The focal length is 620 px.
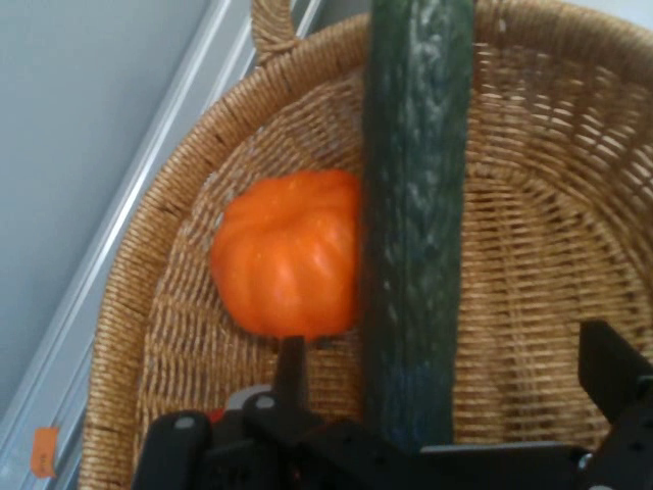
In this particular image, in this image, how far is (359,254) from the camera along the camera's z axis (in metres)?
0.23

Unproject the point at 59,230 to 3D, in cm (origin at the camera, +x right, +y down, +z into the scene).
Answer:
(-18.8, -1.0, 43.7)

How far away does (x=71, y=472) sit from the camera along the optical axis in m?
0.41

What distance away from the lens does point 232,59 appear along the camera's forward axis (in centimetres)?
46.0

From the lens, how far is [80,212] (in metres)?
0.45

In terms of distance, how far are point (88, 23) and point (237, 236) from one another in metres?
0.24

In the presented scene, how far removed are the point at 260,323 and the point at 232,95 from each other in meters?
0.10

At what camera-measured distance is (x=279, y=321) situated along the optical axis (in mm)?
242

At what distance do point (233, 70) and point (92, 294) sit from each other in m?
0.19

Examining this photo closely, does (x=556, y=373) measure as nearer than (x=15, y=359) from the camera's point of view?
Yes

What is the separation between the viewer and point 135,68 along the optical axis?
44.3 centimetres

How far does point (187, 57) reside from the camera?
47.2 centimetres

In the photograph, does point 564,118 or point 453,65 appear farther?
point 564,118

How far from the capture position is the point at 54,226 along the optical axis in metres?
0.43

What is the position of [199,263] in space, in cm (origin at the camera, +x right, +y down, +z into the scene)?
(-5.9, 0.9, 28.6)

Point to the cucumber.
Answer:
[412,235]

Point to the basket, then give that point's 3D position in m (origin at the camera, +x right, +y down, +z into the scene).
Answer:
(542,256), at (0.092, 0.005, 0.265)

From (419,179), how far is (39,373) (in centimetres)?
34.5

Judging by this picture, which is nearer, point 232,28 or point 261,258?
point 261,258
